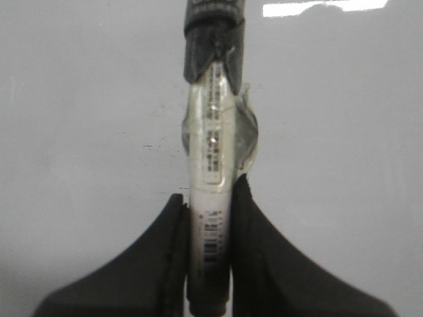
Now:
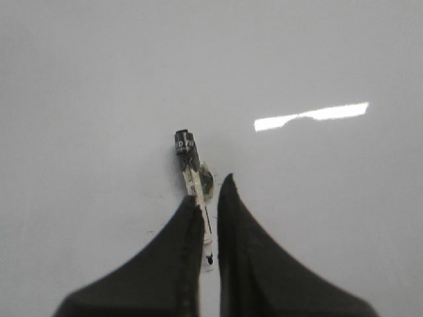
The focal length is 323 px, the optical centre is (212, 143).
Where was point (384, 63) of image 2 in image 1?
out of view
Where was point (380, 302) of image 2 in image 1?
[403, 246]
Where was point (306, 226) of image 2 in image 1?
[339, 162]
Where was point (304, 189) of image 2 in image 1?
[348, 118]
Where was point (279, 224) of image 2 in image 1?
[308, 158]
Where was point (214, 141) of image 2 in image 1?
hidden
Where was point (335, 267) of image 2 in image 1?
[363, 208]
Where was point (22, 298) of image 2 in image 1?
out of view
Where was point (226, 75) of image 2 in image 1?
out of view
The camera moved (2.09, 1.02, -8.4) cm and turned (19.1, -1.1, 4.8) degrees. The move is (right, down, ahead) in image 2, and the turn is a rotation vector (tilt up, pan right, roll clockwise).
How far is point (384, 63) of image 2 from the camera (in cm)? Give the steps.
In image 1: out of view, so can't triangulate
Depth by eye ≈ 33.8 cm
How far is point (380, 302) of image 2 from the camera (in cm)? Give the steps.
In image 1: (403, 246)
Lens distortion: small
Corrected for the turn = (403, 246) rotated by (-19.1, 1.1, -4.8) degrees = (462, 365)
Shift in x = 462 - 380 = 82 px
Pixels from centre = 462 - 212 = 250 px
Depth = (focal length * move right - pixels from centre * move ahead) / shift = (323 * 2.09 - 250 * (-8.4)) / 82 = (675.07 - (-2100)) / 82 = 2775.07 / 82 = 33.8 cm
